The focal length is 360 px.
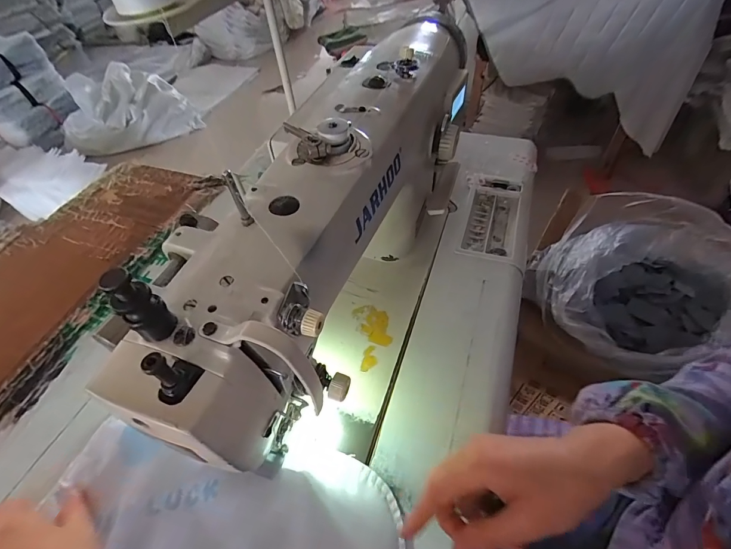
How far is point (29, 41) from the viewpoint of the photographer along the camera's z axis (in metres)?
1.94

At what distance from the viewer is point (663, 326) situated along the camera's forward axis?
68.6cm

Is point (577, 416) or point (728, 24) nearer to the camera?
point (577, 416)

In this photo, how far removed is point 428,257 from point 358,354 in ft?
0.56

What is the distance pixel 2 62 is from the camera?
6.204 ft

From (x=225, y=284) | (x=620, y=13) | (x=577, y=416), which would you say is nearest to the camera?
(x=225, y=284)

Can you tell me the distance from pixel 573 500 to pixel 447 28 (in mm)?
543

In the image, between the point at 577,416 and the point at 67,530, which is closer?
the point at 67,530

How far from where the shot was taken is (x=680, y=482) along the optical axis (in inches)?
10.97

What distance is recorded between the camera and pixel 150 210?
1.965 feet

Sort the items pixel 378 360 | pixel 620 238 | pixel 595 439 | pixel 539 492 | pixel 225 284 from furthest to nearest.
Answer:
pixel 620 238 → pixel 378 360 → pixel 595 439 → pixel 539 492 → pixel 225 284

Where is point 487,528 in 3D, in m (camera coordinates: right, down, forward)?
(0.087, 0.182, 0.260)

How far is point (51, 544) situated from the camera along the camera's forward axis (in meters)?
0.26

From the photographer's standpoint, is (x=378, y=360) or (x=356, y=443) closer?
(x=356, y=443)

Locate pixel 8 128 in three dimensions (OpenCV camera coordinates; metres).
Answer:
(-2.036, -0.836, 2.019)

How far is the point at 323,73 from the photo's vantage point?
2596mm

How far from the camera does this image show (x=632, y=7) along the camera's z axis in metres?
1.23

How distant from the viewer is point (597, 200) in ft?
2.38

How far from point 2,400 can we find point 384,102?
531mm

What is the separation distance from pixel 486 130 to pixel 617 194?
3.373 ft

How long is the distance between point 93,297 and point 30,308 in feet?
0.28

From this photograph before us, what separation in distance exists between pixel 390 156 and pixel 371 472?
0.951 feet

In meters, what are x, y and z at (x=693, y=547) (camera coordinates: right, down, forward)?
(0.238, 0.198, 0.265)
